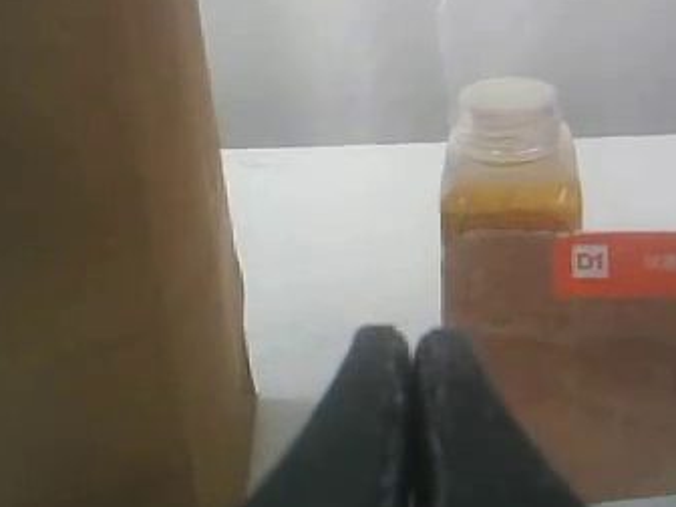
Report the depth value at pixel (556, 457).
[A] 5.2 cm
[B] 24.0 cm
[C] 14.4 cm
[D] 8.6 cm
B
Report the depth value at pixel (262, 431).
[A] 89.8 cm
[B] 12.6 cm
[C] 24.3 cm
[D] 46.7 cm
D
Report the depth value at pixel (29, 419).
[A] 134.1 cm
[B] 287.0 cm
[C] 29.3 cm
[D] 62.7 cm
C
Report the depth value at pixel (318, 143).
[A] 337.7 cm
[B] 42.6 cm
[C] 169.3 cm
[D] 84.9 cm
D
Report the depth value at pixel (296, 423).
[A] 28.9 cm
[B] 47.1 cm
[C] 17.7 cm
B
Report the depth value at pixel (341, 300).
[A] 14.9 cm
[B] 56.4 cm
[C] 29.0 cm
B
